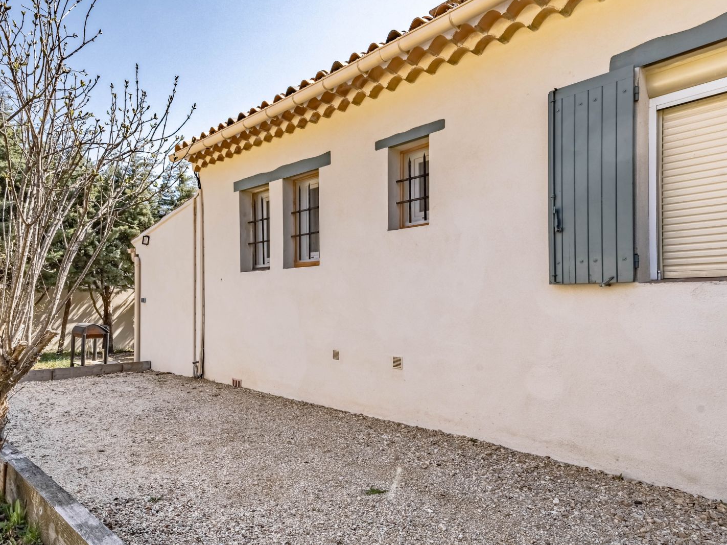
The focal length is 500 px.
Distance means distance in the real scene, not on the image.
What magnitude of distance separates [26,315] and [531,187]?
12.4ft

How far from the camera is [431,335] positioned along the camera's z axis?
15.8ft

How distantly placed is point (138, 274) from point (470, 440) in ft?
25.5

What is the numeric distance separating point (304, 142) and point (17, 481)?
184 inches

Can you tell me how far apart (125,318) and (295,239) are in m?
11.0

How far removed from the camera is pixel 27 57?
2.80m

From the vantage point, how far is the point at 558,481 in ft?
11.7

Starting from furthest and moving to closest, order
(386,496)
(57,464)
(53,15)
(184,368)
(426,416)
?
(184,368) → (426,416) → (57,464) → (386,496) → (53,15)

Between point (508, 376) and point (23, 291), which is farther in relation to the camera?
point (508, 376)

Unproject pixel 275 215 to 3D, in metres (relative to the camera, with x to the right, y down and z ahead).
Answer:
(-1.20, -0.77, 6.74)

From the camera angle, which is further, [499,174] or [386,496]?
[499,174]

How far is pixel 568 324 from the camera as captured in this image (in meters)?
3.85

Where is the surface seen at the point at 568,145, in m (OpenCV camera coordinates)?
(1.55, -0.96, 3.86)

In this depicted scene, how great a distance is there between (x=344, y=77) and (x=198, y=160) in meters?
3.65

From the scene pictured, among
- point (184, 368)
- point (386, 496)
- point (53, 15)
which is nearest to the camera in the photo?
point (53, 15)

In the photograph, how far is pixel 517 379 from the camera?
415 centimetres

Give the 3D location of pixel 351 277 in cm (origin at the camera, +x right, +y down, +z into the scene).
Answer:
(-15, 6, 565)

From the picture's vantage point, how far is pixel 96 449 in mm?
4421

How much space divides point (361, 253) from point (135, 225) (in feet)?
31.9

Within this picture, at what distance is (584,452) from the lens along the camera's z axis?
3743mm

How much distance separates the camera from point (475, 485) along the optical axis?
11.6 feet

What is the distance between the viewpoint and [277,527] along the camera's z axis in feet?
9.59
